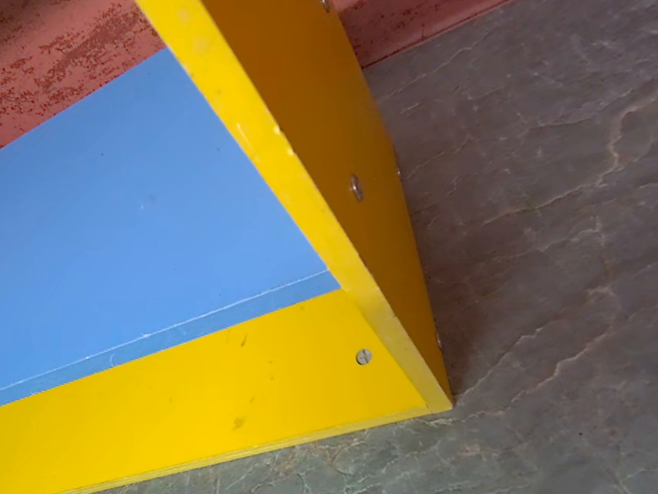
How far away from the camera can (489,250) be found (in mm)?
328

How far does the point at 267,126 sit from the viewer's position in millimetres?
133

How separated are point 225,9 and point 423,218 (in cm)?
25.5

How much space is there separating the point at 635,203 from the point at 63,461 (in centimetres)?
40.7

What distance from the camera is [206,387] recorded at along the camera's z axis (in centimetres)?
34.4

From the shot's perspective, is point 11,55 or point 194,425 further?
point 11,55

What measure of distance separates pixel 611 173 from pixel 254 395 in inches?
9.65

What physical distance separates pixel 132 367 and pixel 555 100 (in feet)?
1.134

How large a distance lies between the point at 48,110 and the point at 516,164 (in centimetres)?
43.4

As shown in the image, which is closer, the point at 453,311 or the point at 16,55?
the point at 453,311

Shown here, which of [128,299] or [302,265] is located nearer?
[302,265]

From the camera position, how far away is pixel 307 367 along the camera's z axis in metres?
0.320

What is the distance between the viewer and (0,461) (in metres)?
0.387

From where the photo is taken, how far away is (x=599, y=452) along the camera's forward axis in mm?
250

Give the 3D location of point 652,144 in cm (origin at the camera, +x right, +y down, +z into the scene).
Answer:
(18.1, -5.3, 32.2)

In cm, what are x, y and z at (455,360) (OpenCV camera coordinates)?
(6.9, 6.0, 29.9)

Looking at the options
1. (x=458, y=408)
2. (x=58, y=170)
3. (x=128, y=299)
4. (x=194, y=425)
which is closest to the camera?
(x=128, y=299)

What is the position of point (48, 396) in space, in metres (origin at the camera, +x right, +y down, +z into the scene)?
(-0.234, 0.116, 0.403)

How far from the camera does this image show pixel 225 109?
12.7 cm

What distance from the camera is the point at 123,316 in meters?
0.213

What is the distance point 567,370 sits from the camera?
27.5 cm

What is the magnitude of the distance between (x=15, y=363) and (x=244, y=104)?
183 millimetres

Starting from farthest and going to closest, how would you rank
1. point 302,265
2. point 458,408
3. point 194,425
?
point 194,425 → point 458,408 → point 302,265
